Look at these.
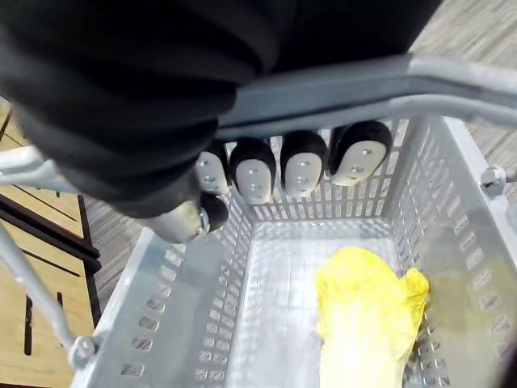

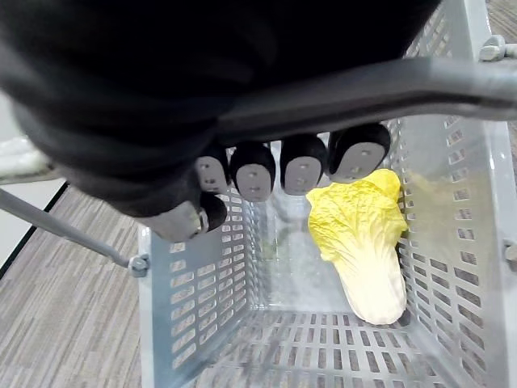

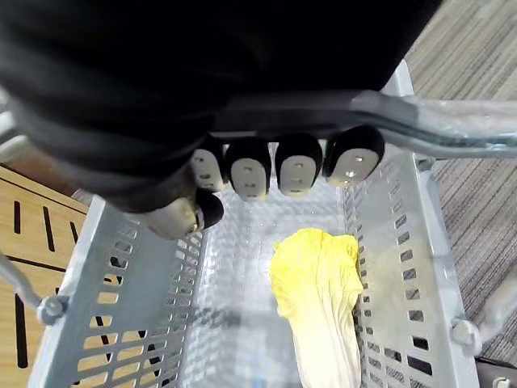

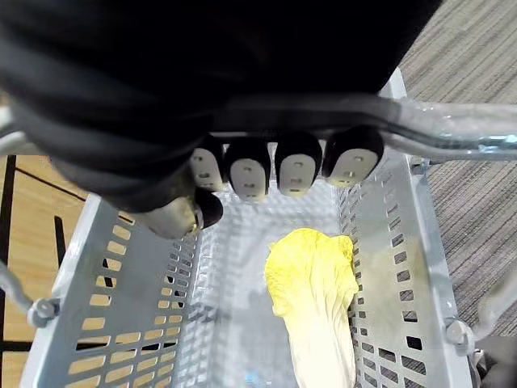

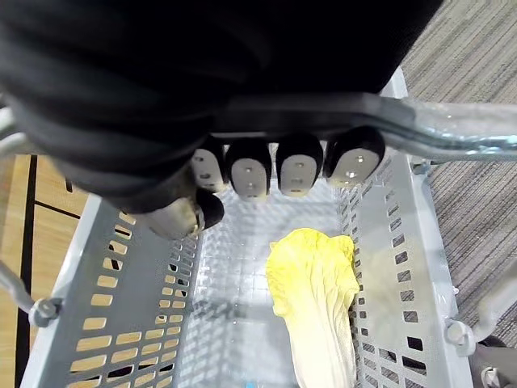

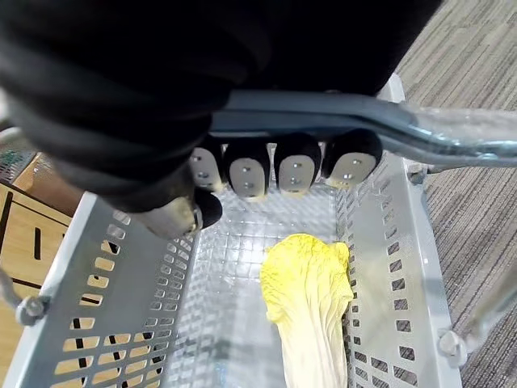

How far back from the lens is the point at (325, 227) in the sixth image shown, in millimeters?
347 mm
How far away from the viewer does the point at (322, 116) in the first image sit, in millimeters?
74 mm
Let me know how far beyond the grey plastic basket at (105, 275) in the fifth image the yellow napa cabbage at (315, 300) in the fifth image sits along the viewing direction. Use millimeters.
61 mm
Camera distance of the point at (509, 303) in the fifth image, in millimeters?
112 mm
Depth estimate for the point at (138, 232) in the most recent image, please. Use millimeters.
237 mm
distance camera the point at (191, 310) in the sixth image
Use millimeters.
323 mm
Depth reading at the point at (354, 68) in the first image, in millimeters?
62 mm
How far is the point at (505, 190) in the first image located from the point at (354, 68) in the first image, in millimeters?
118 mm
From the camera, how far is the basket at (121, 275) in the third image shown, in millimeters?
205 mm
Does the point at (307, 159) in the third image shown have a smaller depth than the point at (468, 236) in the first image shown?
yes
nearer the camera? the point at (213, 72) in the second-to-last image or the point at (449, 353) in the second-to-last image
the point at (213, 72) in the second-to-last image
